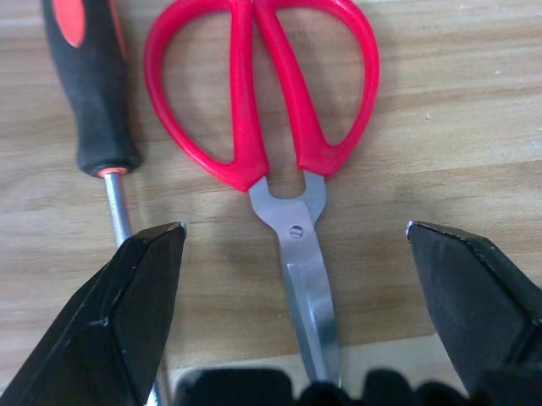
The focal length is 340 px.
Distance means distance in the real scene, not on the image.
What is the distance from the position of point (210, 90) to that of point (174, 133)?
23 mm

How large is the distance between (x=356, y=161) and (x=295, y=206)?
30mm

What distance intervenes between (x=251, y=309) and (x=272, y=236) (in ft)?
0.08

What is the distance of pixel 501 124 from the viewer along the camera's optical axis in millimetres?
131

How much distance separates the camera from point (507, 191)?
124mm

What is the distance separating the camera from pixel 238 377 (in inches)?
2.06

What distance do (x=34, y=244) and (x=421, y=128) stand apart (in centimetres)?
14.7

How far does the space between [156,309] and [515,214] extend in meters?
0.13

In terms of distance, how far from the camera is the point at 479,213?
122 mm

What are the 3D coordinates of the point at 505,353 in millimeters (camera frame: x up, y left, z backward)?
(-29, -47, -65)

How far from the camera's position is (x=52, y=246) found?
0.12 metres

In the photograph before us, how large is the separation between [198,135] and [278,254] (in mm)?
52

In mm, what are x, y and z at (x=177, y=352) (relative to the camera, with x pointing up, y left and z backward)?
(-48, 30, -109)

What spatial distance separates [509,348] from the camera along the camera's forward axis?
2.53 inches

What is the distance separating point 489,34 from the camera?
140 mm

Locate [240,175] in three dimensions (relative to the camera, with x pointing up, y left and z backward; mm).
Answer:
(10, 10, -117)

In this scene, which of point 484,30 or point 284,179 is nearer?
point 284,179

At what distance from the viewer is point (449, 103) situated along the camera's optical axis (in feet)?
0.43

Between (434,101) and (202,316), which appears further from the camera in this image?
(434,101)

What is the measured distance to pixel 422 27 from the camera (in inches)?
5.48

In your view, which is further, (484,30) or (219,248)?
(484,30)
